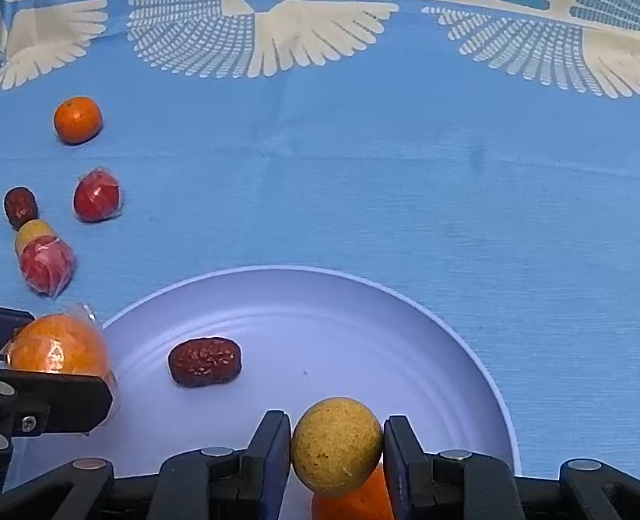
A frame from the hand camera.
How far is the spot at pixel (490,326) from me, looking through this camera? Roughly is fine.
Around 28 centimetres.
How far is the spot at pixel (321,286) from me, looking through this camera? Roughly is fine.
Around 28 centimetres.
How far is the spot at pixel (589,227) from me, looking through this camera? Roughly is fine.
Around 33 centimetres.
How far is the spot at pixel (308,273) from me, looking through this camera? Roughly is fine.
Around 28 centimetres.
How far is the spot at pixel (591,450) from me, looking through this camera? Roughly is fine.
Around 23 centimetres.
